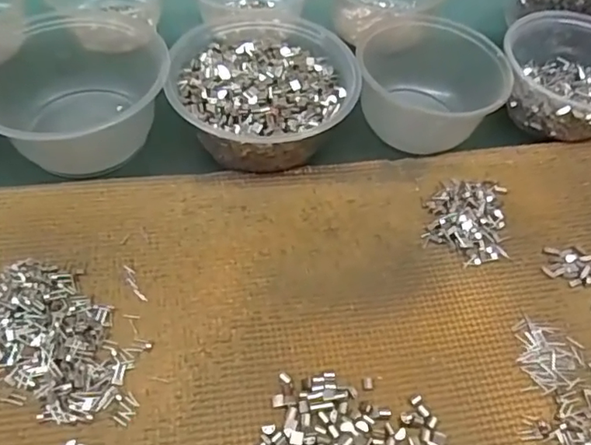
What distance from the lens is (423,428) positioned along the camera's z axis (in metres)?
0.303

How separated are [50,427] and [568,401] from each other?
0.281 metres

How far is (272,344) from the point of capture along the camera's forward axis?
1.076 feet

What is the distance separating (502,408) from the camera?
31.4 cm

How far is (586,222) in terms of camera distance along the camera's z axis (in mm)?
390

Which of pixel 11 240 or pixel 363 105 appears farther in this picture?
pixel 363 105

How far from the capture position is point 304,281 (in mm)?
354

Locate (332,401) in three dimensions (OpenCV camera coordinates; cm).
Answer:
(2.0, 9.7, 30.7)

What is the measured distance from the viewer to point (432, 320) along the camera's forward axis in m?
0.345

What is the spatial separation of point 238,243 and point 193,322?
0.061 m

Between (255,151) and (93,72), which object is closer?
(255,151)

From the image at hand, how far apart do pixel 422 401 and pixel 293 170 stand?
7.15 inches

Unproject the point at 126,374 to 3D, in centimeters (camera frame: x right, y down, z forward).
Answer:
(-9.4, 8.5, 31.3)

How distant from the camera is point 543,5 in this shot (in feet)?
1.556

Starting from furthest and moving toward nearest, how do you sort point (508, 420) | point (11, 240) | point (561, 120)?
point (561, 120) > point (11, 240) > point (508, 420)

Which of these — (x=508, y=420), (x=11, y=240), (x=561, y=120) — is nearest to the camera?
(x=508, y=420)

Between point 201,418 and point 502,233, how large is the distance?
8.99 inches

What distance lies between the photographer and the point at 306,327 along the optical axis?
336 millimetres

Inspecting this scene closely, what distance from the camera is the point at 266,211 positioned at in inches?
15.19

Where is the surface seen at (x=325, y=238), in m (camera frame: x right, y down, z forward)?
(0.020, 0.011, 0.378)

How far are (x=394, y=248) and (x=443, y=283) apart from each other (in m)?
0.039

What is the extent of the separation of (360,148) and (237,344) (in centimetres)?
19.2
